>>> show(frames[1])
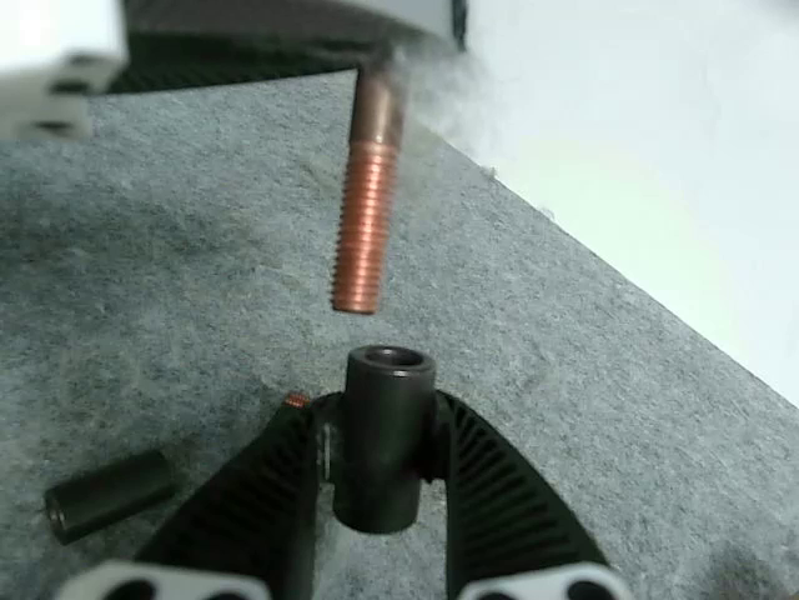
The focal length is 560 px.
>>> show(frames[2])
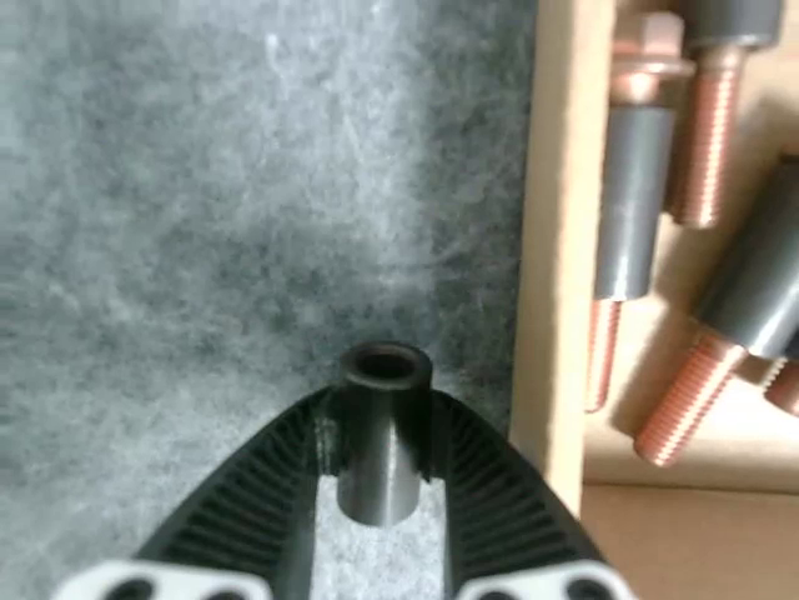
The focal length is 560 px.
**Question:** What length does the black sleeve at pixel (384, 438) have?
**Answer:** 3.8 cm.

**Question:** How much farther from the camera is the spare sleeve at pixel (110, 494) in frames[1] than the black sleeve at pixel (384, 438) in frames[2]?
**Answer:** 7.1 cm.

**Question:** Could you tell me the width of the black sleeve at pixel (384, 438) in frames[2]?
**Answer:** 1.9 cm.

